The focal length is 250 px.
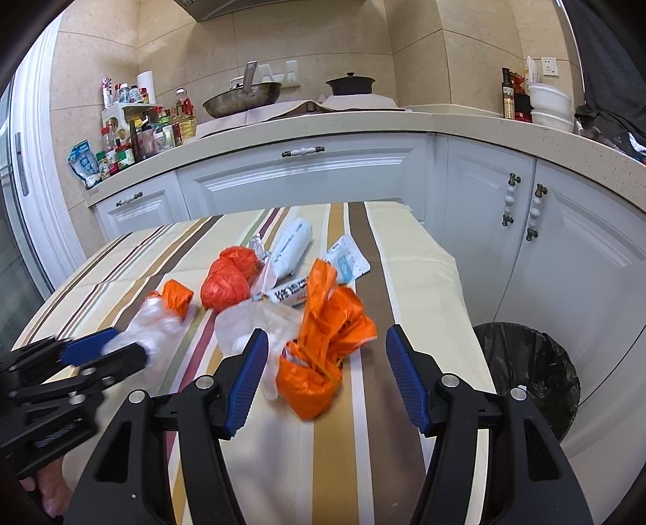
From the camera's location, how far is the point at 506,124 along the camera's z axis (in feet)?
1.070

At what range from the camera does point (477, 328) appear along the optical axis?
373 mm

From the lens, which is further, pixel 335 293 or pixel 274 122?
pixel 274 122

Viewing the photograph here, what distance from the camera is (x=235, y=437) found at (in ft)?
0.401

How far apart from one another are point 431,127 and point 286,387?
775 mm

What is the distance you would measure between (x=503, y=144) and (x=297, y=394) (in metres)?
0.556

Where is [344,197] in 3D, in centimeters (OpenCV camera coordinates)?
(5.4, -22.4, 72.6)

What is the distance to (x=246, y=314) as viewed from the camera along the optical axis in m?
0.147

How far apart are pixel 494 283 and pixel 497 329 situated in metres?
0.209

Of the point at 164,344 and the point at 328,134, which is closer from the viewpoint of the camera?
the point at 164,344

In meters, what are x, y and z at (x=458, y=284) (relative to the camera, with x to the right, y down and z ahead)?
(0.134, 0.013, 0.228)

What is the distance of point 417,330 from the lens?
18.2 cm

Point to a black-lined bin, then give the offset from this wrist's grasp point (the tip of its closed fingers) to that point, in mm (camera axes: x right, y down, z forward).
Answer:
[529, 364], offset (383, 139, 199)

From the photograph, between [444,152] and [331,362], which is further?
[444,152]

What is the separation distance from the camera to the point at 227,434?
6.1 centimetres

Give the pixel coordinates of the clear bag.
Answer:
[153,327]

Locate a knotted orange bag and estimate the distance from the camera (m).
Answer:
(323, 355), 0.134 m

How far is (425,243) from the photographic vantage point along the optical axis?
294 mm

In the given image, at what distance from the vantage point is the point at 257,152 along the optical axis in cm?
61.8

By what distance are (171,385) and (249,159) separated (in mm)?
631
